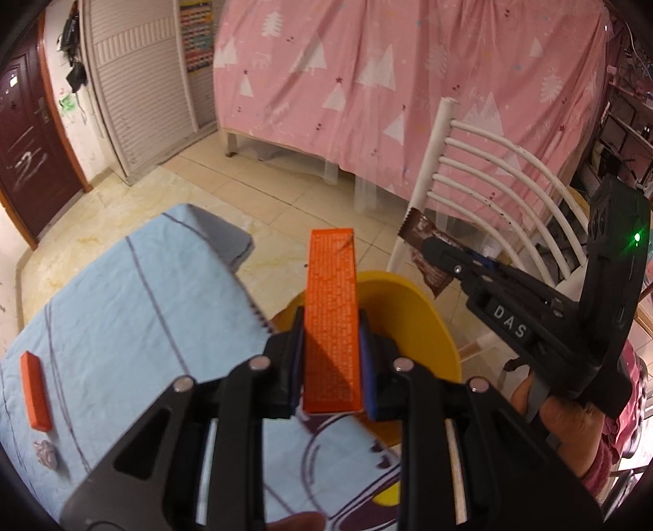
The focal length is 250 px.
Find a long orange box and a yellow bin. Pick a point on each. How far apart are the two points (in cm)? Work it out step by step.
Long orange box: pixel (333, 311), depth ≈ 10.8 cm
Yellow bin: pixel (412, 311), depth ≈ 35.5 cm
Offset across the image ≈ 13.4 cm
Depth offset = 35.5 - 10.8 = 24.7 cm
Straight-line distance = √(offset across the image² + depth offset²) = √(13.4² + 24.7²) = 28.1 cm
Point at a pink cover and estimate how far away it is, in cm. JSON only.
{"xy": [408, 82], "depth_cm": 82.8}
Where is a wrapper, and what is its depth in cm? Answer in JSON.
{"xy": [420, 241], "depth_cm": 18.9}
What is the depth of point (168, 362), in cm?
15.6
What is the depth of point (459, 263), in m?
0.15
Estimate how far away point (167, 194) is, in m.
1.41
